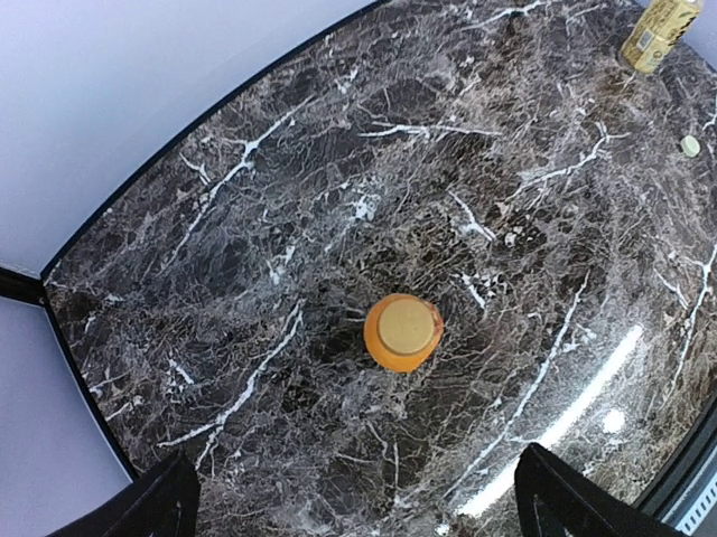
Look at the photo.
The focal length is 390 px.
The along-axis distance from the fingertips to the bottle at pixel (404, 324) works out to 15.7 cm.
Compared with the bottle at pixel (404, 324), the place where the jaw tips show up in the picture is lower.
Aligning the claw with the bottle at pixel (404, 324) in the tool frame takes 3.4 cm to the right and 5.1 cm down.
